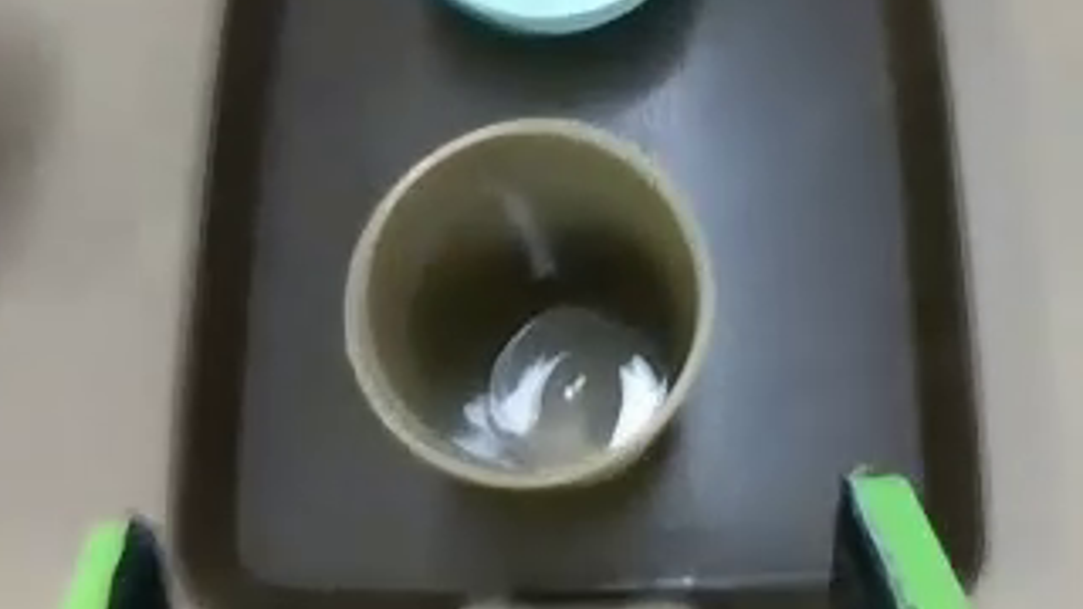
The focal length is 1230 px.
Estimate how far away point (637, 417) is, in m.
0.431
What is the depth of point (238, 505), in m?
0.433
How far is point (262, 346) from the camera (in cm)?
45.5
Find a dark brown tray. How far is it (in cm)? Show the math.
Pixel: (780, 76)
Opposite edges: (208, 165), (949, 165)
Size in the image = 949 − 208 = 741 px
Real size ≈ 28.3 cm
Distance from the camera = focal length × real size / size in the image = 1230 × 28.3 / 741 = 47.0 cm
